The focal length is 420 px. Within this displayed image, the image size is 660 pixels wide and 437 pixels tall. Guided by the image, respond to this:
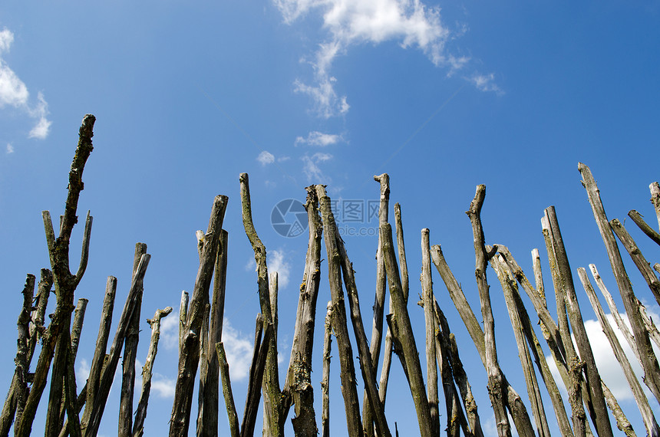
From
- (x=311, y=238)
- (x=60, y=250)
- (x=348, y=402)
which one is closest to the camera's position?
(x=60, y=250)

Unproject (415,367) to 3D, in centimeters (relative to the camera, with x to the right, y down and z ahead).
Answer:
(52, 91, 254)

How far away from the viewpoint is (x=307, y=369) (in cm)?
240

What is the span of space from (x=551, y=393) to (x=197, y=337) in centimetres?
221

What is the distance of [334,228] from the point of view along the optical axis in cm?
288

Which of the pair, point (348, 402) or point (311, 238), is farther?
point (311, 238)

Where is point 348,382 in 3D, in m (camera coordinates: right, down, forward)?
(0.11, 0.97, 2.47)

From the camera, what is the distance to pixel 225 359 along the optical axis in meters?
2.39

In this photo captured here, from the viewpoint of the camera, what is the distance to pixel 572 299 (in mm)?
2748

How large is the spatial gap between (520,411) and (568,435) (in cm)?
32

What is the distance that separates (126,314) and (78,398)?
2.01 feet

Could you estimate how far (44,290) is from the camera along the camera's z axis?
12.1 ft

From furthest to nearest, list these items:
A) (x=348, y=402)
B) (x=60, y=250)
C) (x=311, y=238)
(x=311, y=238) > (x=348, y=402) > (x=60, y=250)

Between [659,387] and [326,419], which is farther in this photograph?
[326,419]

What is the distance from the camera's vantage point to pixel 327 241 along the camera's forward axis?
2.84 metres

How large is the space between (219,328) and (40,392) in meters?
0.93

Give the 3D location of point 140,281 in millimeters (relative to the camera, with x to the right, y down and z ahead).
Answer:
(-1401, 467, 3072)

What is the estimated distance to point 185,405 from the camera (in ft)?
7.47

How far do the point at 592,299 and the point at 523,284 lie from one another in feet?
3.52

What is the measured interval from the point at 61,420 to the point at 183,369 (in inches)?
39.5

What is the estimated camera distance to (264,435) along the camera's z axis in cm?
299

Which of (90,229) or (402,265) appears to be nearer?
(90,229)

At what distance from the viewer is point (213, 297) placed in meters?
2.69
